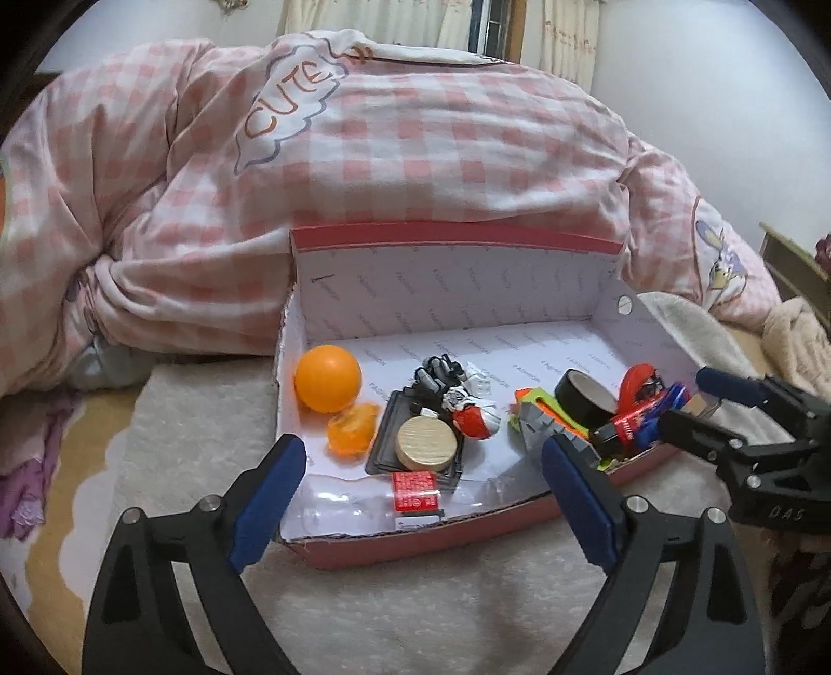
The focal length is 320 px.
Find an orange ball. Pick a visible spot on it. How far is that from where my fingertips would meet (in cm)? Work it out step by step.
Where the fingertips would meet: at (421, 431), depth: about 13.1 cm
Orange ball: at (327, 376), depth: about 16.4 cm
Ahead = object depth - fingertip depth = 16.4 - 13.1 = 3.3 cm
Right of the fingertips: about -5.0 cm
Down from the fingertips: about -2.0 cm
Straight-line distance = sqrt(ahead^2 + right^2 + down^2) = sqrt(3.3^2 + (-5.0)^2 + (-2.0)^2) = 6.3 cm
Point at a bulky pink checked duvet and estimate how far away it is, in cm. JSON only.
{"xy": [203, 167], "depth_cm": 17.7}
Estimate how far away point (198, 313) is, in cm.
17.1
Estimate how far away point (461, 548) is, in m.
0.130
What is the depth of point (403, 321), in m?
0.245
